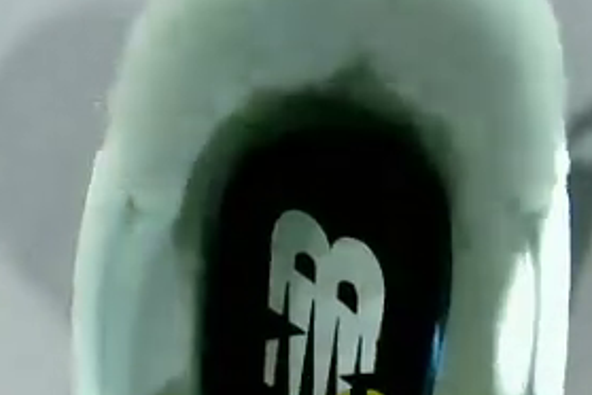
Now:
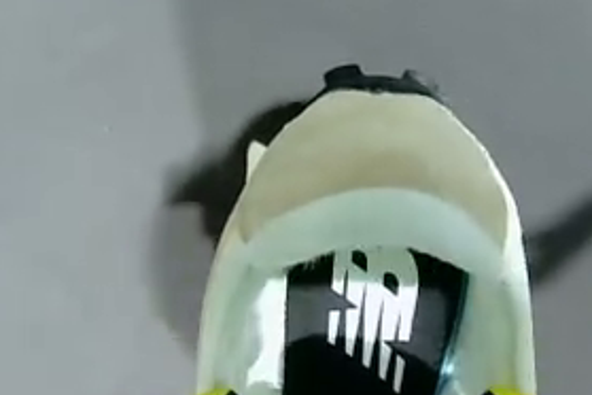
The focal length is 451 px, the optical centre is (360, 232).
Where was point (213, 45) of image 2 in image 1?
[19, 114]
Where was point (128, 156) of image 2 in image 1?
out of view
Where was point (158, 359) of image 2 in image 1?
out of view
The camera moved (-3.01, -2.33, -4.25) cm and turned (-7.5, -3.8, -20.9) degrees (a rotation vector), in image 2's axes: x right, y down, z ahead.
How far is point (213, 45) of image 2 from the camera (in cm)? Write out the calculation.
Same point in image 1: (19, 114)
Lens distortion: too large to triangulate
Depth ≈ 16.7 cm
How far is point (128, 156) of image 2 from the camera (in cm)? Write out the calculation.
Same point in image 1: out of view, so can't triangulate
Depth ≈ 17.3 cm
